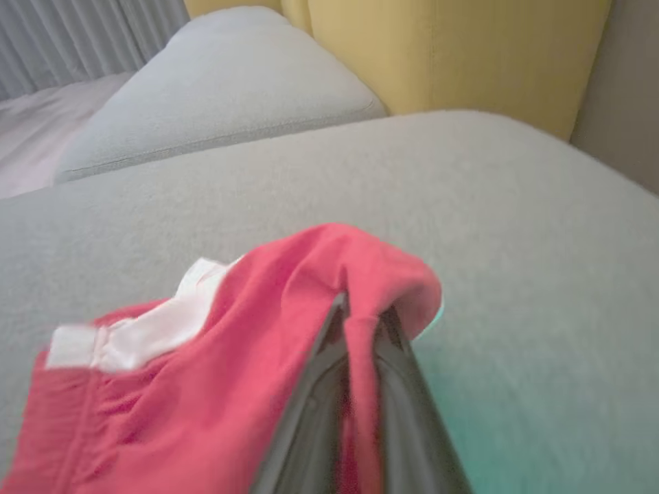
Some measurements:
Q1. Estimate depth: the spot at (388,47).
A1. 56.9 centimetres

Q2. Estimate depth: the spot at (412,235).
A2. 21.3 centimetres

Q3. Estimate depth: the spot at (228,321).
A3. 11.7 centimetres

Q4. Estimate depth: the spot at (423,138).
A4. 33.1 centimetres

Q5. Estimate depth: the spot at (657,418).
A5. 11.5 centimetres

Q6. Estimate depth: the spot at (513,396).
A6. 13.0 centimetres

